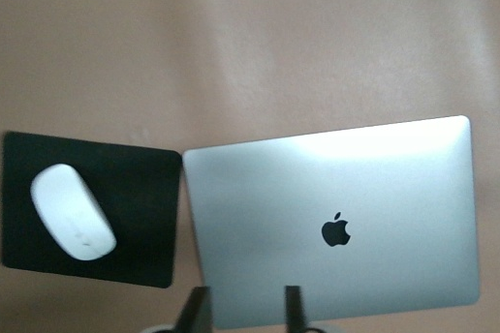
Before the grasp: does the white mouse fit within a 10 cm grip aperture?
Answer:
Yep.
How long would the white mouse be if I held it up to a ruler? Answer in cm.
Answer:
11.3 cm.
